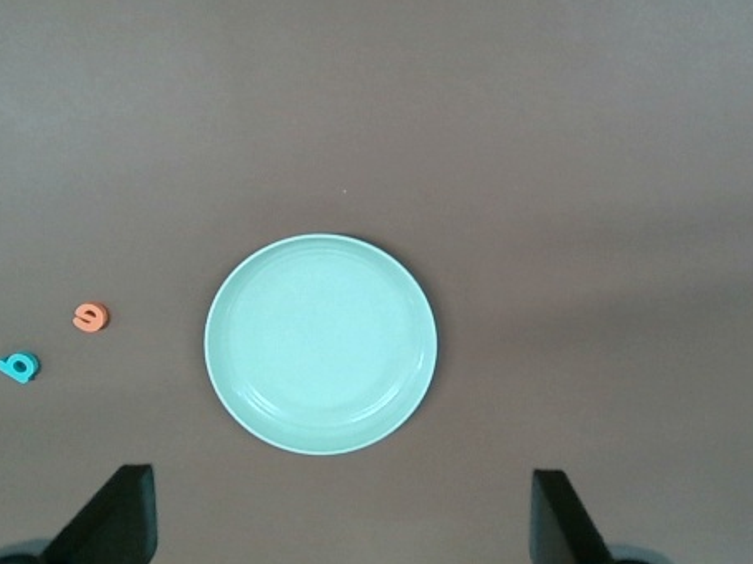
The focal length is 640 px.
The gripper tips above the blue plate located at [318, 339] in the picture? no
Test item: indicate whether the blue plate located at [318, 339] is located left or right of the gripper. left
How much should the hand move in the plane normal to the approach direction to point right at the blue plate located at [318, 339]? 50 millimetres left / 66 millimetres down
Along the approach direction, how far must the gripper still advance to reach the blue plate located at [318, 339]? about 399 millimetres
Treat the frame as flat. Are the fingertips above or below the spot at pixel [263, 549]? above
